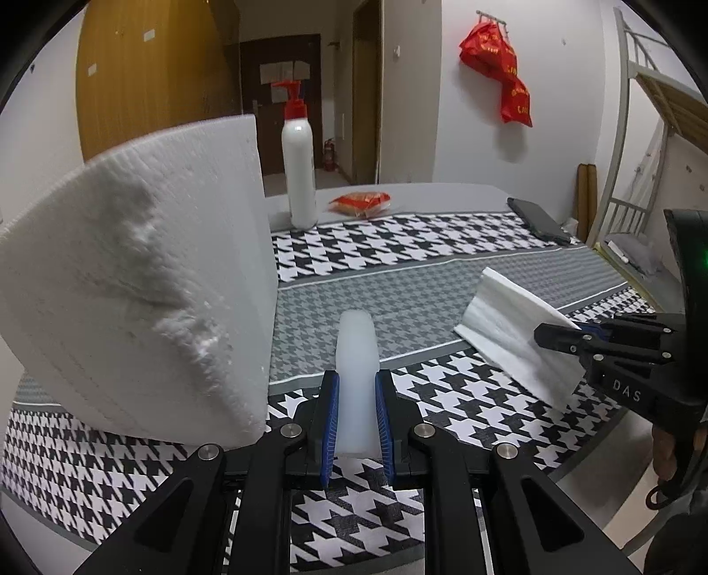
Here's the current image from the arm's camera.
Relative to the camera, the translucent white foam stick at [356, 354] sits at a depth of 5.7 inches.
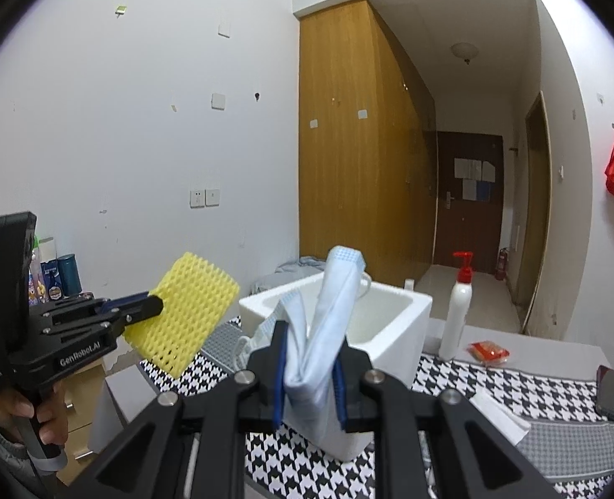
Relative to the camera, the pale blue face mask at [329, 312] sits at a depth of 3.8 inches.
